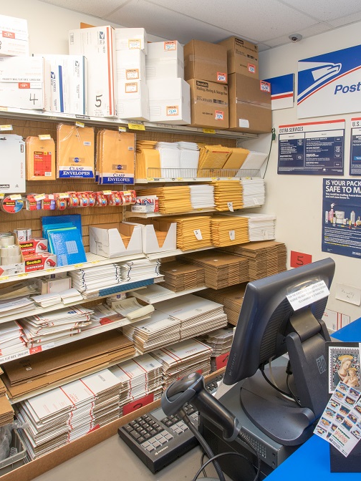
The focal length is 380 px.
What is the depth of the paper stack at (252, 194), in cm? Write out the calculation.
Edge pixels: (252, 178), (252, 207)
Real size ~ 26.3 cm
Apparent size = 207 - 178 = 29 px
Depth = focal length * real size / apparent size = 380 * 26.3 / 29 = 344.6 cm
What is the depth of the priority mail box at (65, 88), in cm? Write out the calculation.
Edge pixels: (65, 55), (65, 113)
Real size ~ 35.1 cm
Apparent size = 113 - 55 = 58 px
Depth = focal length * real size / apparent size = 380 * 35.1 / 58 = 230.0 cm
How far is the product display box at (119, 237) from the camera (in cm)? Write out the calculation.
Edge pixels: (89, 242), (142, 237)
Real size ~ 36.7 cm
Apparent size = sqrt((142 - 89)**2 + (242 - 237)**2) = 53 px
Depth = focal length * real size / apparent size = 380 * 36.7 / 53 = 263.1 cm
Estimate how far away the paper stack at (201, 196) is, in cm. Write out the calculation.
Edge pixels: (190, 196), (214, 196)
Real size ~ 18.8 cm
Apparent size = 214 - 190 = 24 px
Depth = focal length * real size / apparent size = 380 * 18.8 / 24 = 297.7 cm
